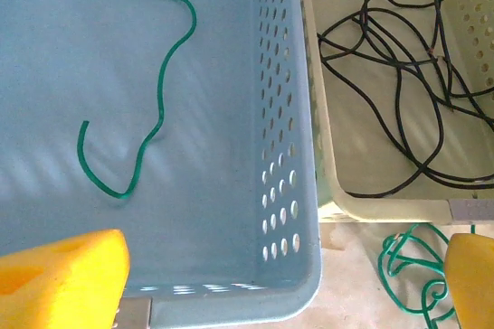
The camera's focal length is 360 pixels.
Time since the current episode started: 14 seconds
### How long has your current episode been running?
The current episode has been running for 14 seconds.

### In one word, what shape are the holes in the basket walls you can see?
Oval

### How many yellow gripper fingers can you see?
Two yellow fingers

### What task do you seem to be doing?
Sorting cords into baskets

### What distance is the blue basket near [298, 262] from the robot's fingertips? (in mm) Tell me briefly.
67 mm away.

